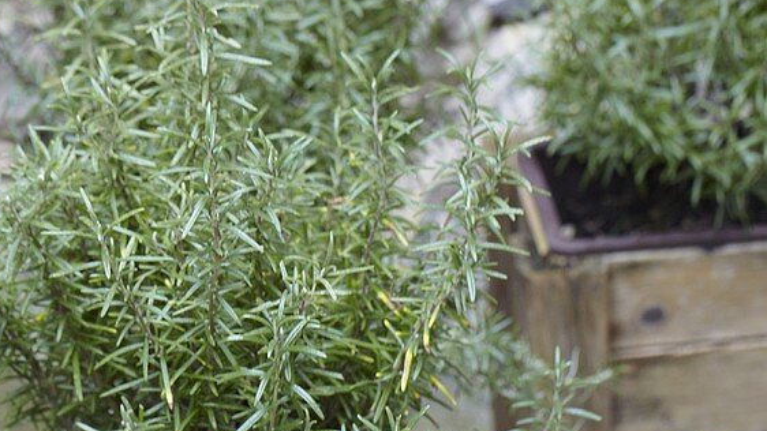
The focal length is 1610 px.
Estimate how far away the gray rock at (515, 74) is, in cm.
321.9
